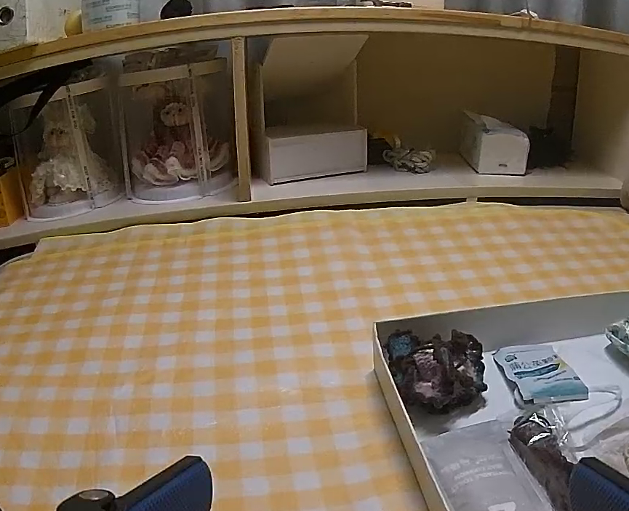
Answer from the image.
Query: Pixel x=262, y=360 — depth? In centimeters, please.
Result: 52.1 cm
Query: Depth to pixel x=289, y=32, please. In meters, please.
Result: 0.733 m
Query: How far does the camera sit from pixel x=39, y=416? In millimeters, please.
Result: 441 mm
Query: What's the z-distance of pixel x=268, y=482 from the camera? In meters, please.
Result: 0.389 m
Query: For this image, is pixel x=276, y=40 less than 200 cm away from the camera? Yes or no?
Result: yes
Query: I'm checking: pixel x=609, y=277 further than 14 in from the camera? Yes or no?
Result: yes
